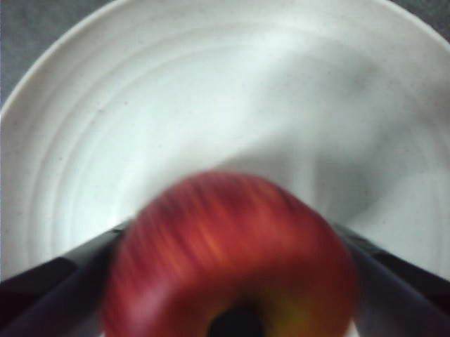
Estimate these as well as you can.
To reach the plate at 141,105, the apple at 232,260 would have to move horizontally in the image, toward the left.
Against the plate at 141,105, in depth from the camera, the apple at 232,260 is closer.
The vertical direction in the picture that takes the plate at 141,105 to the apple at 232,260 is down.
